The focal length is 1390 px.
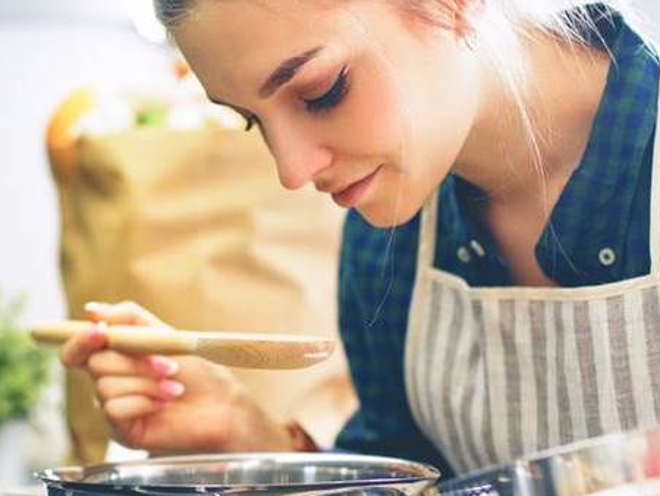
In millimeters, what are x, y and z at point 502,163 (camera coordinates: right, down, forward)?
(148, -72, 1189)

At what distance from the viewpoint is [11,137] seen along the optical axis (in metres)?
6.87

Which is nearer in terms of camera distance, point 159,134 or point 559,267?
point 559,267

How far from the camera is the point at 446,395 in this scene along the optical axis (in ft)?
4.09

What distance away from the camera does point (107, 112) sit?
204 centimetres

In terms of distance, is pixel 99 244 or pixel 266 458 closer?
pixel 266 458

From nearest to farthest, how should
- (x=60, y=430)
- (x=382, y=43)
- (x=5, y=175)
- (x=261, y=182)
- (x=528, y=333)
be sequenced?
(x=382, y=43) < (x=528, y=333) < (x=261, y=182) < (x=60, y=430) < (x=5, y=175)

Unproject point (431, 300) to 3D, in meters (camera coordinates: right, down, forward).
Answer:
(0.09, 0.05, 1.27)

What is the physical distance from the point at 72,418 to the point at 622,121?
3.68 feet

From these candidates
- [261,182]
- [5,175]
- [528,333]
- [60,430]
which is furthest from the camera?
[5,175]

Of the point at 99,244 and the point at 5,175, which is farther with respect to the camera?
the point at 5,175

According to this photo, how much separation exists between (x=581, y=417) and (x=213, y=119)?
3.27 ft

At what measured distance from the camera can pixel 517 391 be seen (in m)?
1.19

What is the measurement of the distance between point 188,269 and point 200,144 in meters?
0.18

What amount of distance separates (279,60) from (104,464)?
0.32 metres

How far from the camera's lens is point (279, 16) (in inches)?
38.0

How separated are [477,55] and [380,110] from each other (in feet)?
0.42

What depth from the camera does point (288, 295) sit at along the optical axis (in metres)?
1.87

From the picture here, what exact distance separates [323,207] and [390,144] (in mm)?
916

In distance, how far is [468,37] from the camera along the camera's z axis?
1.04 m

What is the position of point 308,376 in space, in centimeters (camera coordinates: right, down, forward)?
(-3, 17, 183)

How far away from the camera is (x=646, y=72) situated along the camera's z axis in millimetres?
1108

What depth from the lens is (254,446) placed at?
1311 millimetres
